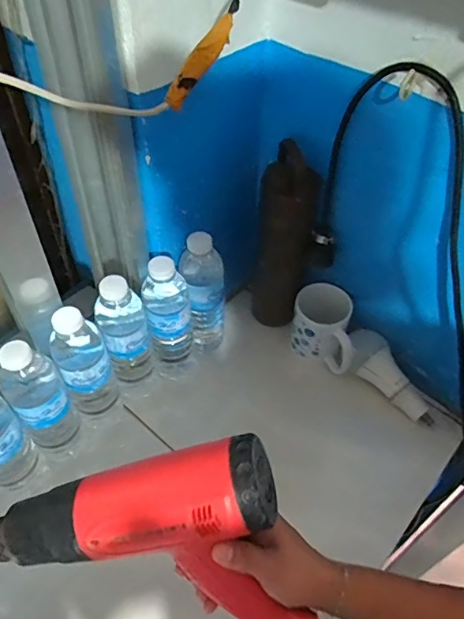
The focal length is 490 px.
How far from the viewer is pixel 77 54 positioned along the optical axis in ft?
1.485

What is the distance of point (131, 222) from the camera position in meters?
0.590

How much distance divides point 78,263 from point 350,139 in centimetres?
49.6

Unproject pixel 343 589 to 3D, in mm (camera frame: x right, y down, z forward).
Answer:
(94, 235, 408)

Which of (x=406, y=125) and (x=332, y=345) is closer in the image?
(x=406, y=125)

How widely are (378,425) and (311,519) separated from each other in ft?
0.521

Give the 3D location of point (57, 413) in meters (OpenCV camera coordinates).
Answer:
(-0.198, 0.118, 0.552)

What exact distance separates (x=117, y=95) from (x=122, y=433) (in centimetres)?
43.0

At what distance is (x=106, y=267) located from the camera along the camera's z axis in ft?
2.254

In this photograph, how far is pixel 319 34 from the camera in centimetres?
51.9

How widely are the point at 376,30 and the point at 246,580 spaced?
513 millimetres

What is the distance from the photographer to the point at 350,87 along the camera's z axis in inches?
20.91

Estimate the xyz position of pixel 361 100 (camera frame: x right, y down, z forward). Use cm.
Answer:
(14.1, -22.6, 52.7)

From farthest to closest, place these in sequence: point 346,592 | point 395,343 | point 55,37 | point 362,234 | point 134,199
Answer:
point 395,343 > point 362,234 > point 134,199 > point 55,37 > point 346,592

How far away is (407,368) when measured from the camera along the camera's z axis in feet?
2.350

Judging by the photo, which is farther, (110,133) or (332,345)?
(332,345)

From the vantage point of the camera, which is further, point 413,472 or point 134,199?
point 413,472

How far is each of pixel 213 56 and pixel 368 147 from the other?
0.229m

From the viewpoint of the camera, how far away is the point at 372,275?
0.655 metres

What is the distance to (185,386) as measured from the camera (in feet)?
2.326

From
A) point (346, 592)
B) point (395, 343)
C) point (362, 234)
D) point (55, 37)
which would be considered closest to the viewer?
point (346, 592)

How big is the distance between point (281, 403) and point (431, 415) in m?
0.207

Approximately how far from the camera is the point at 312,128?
61.5cm
